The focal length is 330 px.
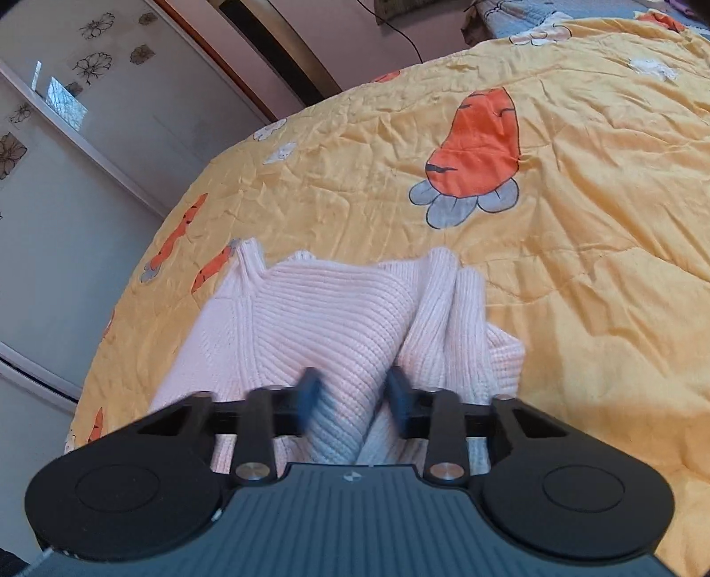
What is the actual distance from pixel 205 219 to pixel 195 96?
3.301 ft

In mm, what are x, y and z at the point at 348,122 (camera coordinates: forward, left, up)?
(433, 4, 256)

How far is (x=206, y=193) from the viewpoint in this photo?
639 mm

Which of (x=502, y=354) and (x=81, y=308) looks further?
(x=81, y=308)

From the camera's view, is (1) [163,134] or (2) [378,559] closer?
(2) [378,559]

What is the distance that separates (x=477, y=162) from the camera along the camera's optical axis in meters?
0.252

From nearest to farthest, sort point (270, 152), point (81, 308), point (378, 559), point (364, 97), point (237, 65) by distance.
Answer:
point (378, 559) → point (364, 97) → point (270, 152) → point (81, 308) → point (237, 65)

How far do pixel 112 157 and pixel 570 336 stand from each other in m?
1.267

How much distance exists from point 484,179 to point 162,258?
587 millimetres

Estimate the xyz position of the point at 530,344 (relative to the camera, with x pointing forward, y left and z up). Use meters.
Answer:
(0.156, -0.095, -0.024)

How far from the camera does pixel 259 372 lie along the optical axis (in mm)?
163

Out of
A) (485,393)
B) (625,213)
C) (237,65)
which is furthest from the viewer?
(237,65)

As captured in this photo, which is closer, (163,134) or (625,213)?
(625,213)

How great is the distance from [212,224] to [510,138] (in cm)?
46.0

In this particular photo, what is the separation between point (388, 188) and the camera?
0.987ft

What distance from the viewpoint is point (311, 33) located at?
39.56 inches

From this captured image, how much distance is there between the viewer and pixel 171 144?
104.0 cm

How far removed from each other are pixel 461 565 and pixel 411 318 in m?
0.113

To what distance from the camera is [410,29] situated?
3.002 feet

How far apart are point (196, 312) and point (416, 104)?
0.383 meters

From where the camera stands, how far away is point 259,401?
0.086m

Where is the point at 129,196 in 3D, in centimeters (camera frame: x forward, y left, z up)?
(92.9, 77.3, 35.9)

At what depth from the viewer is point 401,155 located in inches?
12.57
